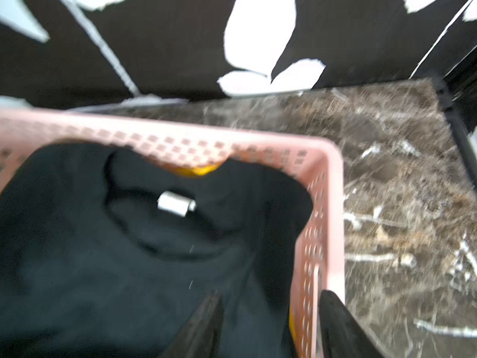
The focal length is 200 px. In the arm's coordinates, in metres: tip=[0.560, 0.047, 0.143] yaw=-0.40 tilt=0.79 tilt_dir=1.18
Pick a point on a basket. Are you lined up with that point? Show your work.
Basket: pixel (190, 146)
Where the gripper would land if lowered straight down: (270, 275)
Offset right in the picture ≈ -0.071 m
Offset up in the picture ≈ 0.104 m
Picture right, in the arm's axes = (cos(yaw), sin(yaw)) = (cos(-0.40), sin(-0.40)) = (0.921, -0.389)
Picture up, in the arm's axes = (-sin(yaw), cos(yaw)) = (0.389, 0.921)
Move = offset right × picture right + offset up × picture up = -0.071 × (0.921, -0.389) + 0.104 × (0.389, 0.921) = (-0.025, 0.123) m
New position = tip + move = (0.560, 0.047) + (-0.025, 0.123) = (0.535, 0.170) m
Length of the move = √((-0.025)² + 0.123²) = 0.126 m
Lined up (within 0.02 m)? 0.126 ≥ 0.02, so no
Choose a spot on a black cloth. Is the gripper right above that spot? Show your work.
Black cloth: pixel (103, 270)
Where the gripper would land if lowered straight down: (270, 275)
Offset right in the picture ≈ -0.142 m
Offset up in the picture ≈ 0.006 m
Picture right, in the arm's axes = (cos(yaw), sin(yaw)) = (cos(-0.40), sin(-0.40)) = (0.921, -0.389)
Picture up, in the arm's axes = (-sin(yaw), cos(yaw)) = (0.389, 0.921)
Move = offset right × picture right + offset up × picture up = -0.142 × (0.921, -0.389) + 0.006 × (0.389, 0.921) = (-0.128, 0.061) m
New position = tip + move = (0.560, 0.047) + (-0.128, 0.061) = (0.432, 0.108) m
Length of the move = √((-0.128)² + 0.061²) = 0.142 m
Lined up (within 0.02 m)? 0.142 ≥ 0.02, so no
